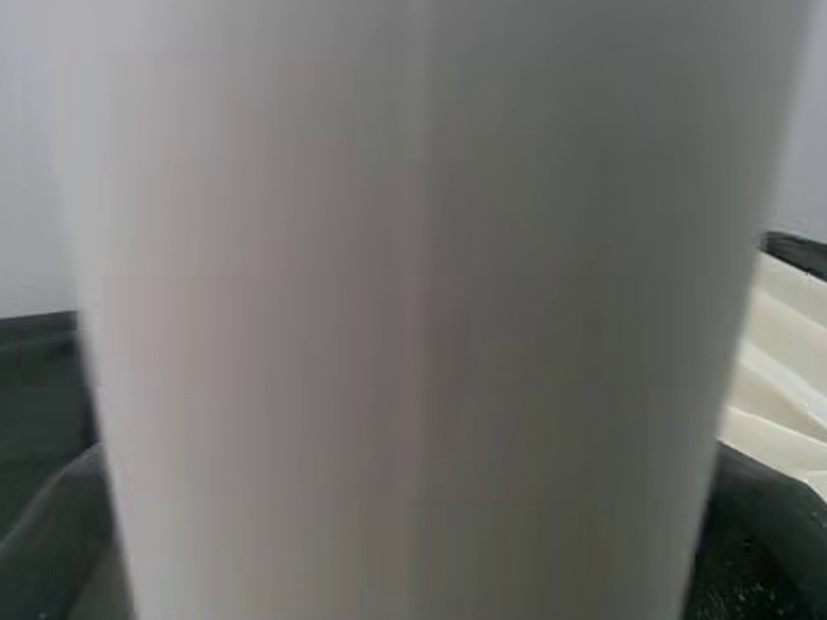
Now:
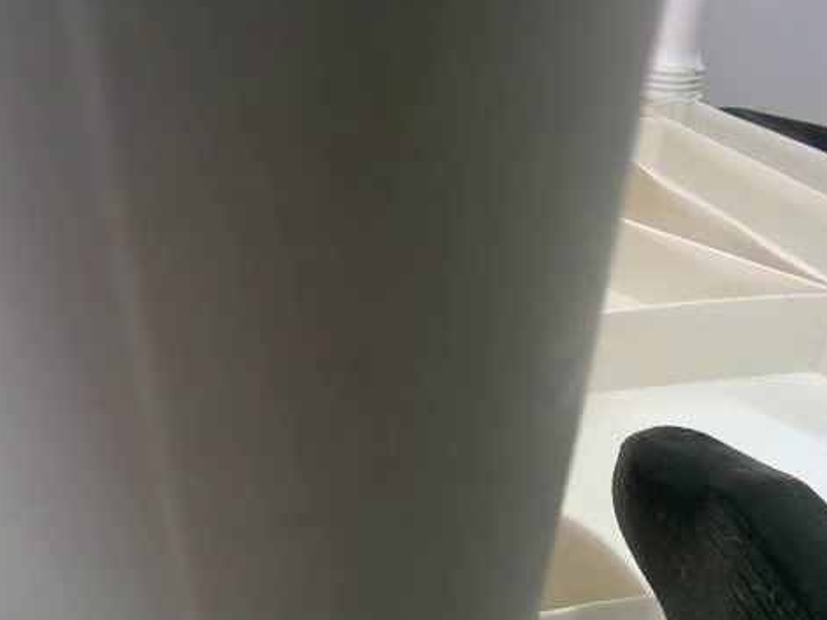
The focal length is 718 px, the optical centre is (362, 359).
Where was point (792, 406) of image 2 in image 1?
out of view
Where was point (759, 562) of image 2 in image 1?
on the gripper
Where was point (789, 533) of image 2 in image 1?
on the gripper
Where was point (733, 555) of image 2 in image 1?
on the gripper
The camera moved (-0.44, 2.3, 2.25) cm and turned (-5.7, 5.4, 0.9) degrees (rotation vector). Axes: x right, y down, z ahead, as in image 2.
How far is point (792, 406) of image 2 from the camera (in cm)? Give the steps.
In image 1: out of view, so can't triangulate
Estimated depth ≈ 20.9 cm
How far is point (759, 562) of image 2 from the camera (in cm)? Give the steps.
In image 1: it moves with the camera, so can't triangulate
Estimated depth ≈ 6.5 cm
